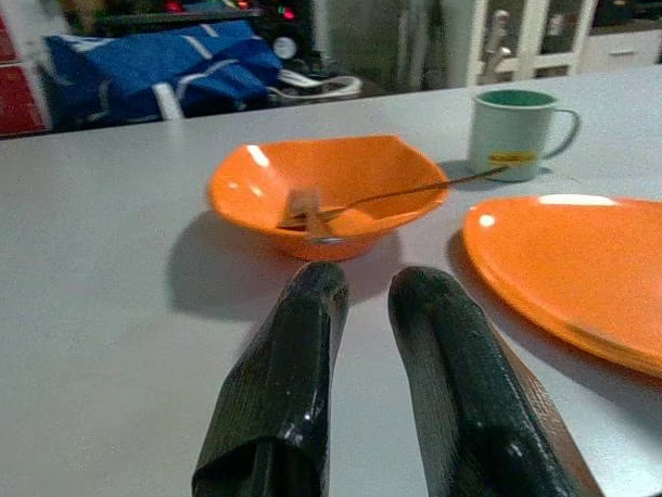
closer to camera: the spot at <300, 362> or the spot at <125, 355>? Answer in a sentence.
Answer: Looking at the spot at <300, 362> and the spot at <125, 355>, what sits nearer the lens is the spot at <300, 362>.
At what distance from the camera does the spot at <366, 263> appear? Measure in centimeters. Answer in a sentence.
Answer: In camera coordinates, the spot at <366, 263> has a depth of 34.3 centimetres.
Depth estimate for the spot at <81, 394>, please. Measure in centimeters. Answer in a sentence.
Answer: The range from the camera to the spot at <81, 394> is 24.4 centimetres.
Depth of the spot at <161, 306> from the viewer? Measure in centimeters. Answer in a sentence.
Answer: Seen from the camera, the spot at <161, 306> lies at a depth of 30.8 centimetres.
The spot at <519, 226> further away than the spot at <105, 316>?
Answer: Yes
